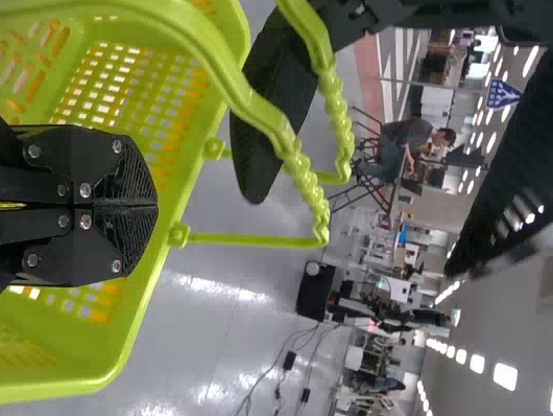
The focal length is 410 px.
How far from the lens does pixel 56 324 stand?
1.146 ft

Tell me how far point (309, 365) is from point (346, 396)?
3.552m

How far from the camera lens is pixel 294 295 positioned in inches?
166.68

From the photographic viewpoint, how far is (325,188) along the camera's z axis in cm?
440.0

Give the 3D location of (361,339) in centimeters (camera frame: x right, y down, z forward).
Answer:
(188.8, 291.1, 905.9)

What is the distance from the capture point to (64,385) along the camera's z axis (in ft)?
0.948

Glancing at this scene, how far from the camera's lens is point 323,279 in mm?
4261

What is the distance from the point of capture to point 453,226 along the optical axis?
26.226ft

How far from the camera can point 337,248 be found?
5724mm

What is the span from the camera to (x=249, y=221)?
2.802m

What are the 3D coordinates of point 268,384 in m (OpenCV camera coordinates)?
(-0.073, 1.706, 3.992)

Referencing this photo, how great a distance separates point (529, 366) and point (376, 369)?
14.764ft

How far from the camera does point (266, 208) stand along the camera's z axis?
3041mm

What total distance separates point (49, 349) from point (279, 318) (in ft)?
12.118

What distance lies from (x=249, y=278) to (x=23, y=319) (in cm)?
270.1

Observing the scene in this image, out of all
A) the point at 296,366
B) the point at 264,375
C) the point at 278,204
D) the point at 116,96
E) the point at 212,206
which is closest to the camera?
the point at 116,96

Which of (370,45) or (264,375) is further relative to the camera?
(370,45)

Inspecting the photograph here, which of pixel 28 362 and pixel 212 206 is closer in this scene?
pixel 28 362

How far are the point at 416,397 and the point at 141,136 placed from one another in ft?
32.805

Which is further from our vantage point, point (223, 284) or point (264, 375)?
point (264, 375)

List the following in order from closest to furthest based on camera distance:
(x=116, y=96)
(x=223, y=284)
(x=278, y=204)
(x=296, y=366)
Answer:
1. (x=116, y=96)
2. (x=223, y=284)
3. (x=278, y=204)
4. (x=296, y=366)

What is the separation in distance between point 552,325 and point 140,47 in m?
5.360

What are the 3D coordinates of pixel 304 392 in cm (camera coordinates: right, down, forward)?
(37.0, 245.3, 545.6)
